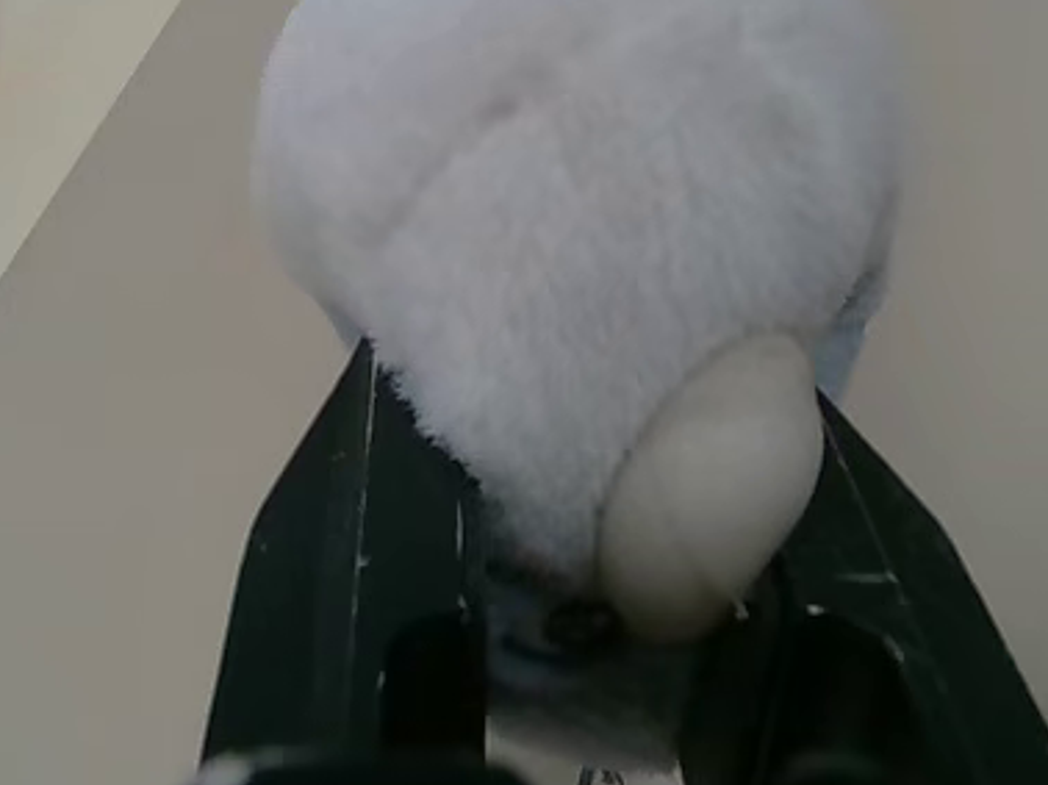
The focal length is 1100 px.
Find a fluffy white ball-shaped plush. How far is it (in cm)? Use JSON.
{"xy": [586, 187], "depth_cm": 6.6}
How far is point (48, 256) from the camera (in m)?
0.39
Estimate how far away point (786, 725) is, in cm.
6.2
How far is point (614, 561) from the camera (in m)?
0.06
